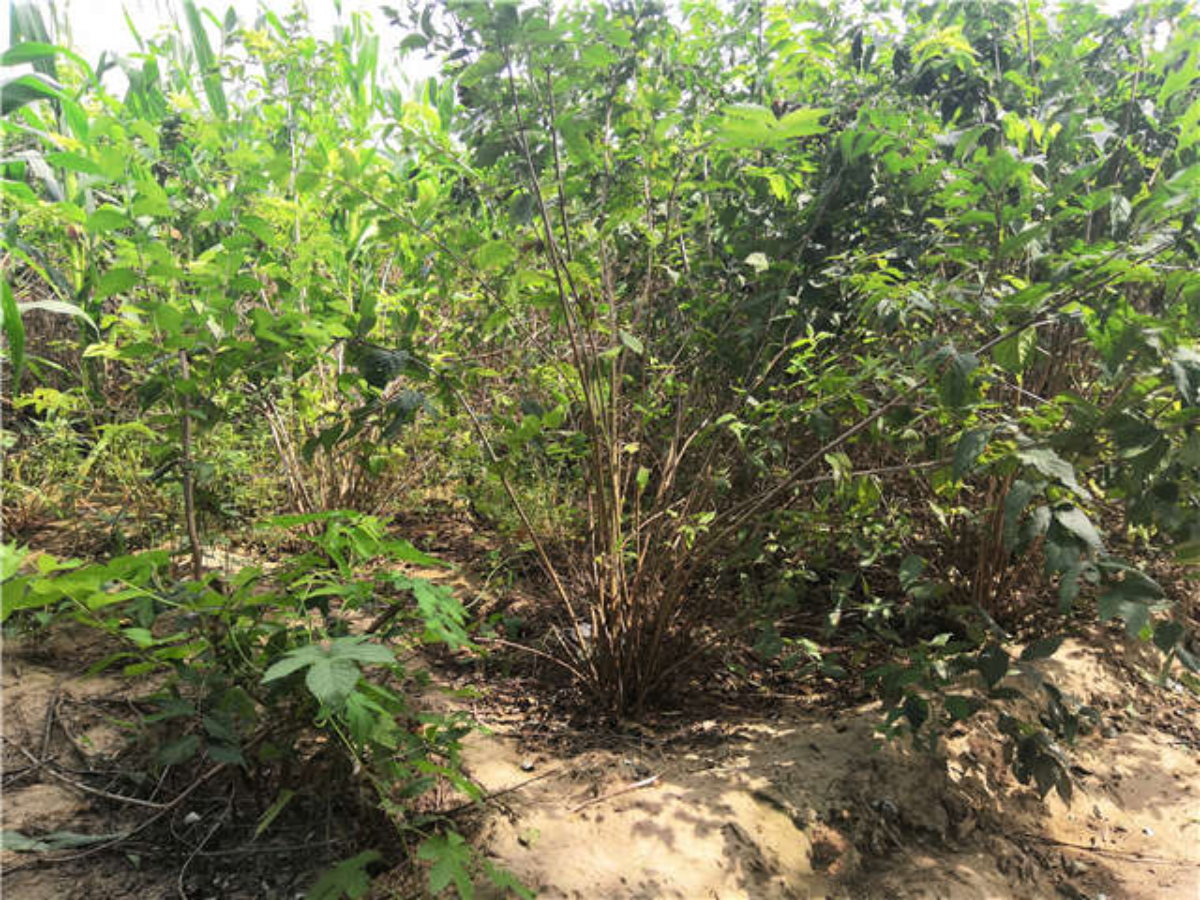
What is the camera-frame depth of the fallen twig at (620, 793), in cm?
172.1
